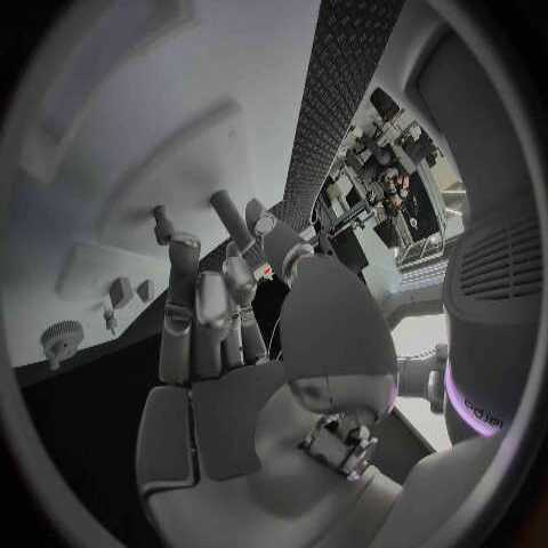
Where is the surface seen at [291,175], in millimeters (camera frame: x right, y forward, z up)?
(29, 186, 104)

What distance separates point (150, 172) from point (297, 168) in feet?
0.547

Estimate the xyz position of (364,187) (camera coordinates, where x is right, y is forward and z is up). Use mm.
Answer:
(1580, 2116, 1144)

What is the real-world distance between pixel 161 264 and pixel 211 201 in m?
0.090

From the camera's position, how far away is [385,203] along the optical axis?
2032 mm

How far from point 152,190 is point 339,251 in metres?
1.273

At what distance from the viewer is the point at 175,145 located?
0.200 ft

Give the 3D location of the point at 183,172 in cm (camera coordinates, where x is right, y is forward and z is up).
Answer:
(-5.3, 7.7, 4.9)

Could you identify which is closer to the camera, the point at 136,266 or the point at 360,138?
the point at 136,266

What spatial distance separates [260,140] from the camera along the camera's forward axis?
10.1 centimetres

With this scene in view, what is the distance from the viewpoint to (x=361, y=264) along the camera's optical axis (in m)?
1.104

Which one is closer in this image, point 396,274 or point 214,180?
point 214,180

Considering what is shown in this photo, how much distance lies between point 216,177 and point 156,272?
4.64 inches

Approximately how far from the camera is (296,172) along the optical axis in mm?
187

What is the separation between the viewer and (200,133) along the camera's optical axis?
6.4 centimetres

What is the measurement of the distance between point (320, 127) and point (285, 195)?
11.0 cm

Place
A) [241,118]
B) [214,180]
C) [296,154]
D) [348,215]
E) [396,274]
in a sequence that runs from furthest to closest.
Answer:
1. [396,274]
2. [348,215]
3. [296,154]
4. [214,180]
5. [241,118]

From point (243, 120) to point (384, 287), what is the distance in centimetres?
399.1

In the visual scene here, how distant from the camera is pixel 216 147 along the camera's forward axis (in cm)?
7.9

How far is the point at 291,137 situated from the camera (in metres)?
0.118

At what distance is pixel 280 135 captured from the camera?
10.7 cm

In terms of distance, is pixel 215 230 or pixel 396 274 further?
pixel 396 274

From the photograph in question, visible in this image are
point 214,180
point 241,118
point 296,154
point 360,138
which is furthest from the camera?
point 360,138
